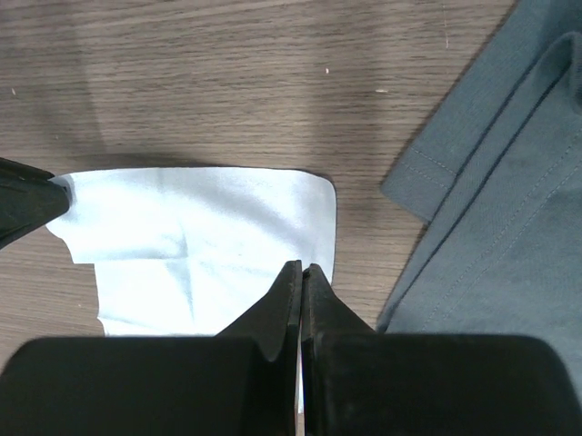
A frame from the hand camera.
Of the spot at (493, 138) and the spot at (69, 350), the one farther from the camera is the spot at (493, 138).
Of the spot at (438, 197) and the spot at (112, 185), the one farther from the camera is the spot at (112, 185).
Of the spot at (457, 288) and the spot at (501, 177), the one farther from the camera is the spot at (457, 288).
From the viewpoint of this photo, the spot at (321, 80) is 149 millimeters away.
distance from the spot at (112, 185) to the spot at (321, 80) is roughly 108 millimeters
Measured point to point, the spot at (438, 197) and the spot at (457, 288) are 42 millimeters apart.
